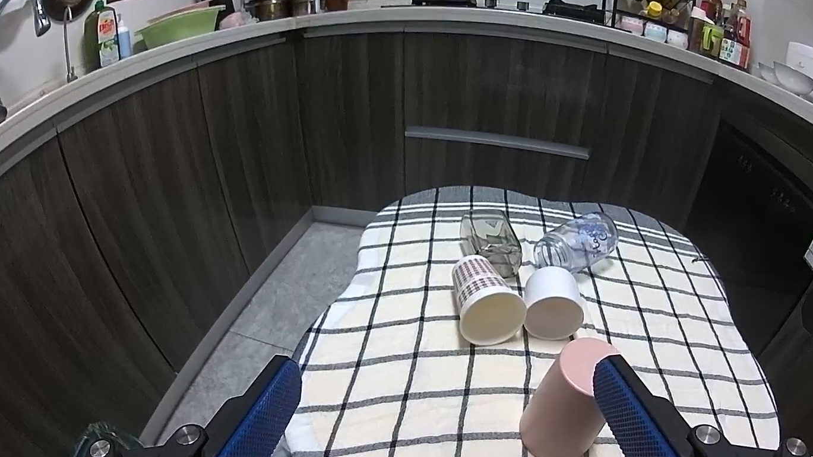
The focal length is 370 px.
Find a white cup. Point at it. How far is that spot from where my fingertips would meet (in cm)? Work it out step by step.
Where the fingertips would meet: at (447, 352), depth ~ 13.1 cm
White cup: at (554, 304), depth ~ 37.5 cm
Forward = object depth - fingertip depth = 37.5 - 13.1 = 24.4 cm
Right of the fingertips ~ 11.3 cm
Down from the fingertips ~ 1.5 cm
Total distance = sqrt(forward**2 + right**2 + down**2) = sqrt(24.4**2 + 11.3**2 + 1.5**2) = 26.9 cm
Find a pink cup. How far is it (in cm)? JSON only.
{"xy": [562, 402], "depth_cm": 24.6}
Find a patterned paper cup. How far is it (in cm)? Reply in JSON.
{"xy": [486, 299], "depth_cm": 36.4}
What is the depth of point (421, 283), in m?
0.474
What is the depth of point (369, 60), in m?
0.999
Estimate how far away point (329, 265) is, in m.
1.246
